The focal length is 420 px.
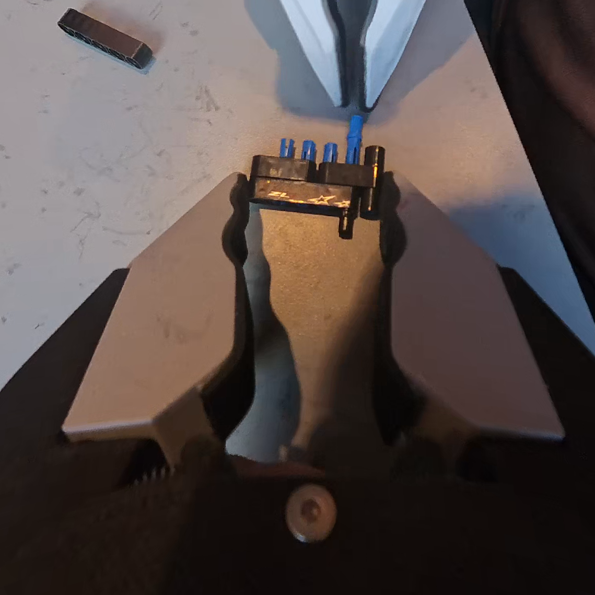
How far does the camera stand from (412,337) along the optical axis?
79 millimetres

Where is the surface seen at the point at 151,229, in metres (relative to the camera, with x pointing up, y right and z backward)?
(0.027, -0.052, -0.152)

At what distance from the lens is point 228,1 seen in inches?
6.05

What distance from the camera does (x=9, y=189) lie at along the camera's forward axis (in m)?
0.156

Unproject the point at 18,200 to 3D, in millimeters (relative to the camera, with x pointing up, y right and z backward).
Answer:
(38, -102, -155)

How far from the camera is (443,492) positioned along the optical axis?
2.22 inches

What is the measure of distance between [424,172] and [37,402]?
0.427 feet

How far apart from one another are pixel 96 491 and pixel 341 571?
1.30 inches

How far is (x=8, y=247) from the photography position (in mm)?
155

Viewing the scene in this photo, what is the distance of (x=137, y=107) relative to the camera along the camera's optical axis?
154mm

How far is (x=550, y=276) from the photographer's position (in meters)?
0.142

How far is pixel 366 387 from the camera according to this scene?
0.145m

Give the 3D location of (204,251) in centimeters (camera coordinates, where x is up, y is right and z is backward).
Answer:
(1.2, -2.1, -9.8)

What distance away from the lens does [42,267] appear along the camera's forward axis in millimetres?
154
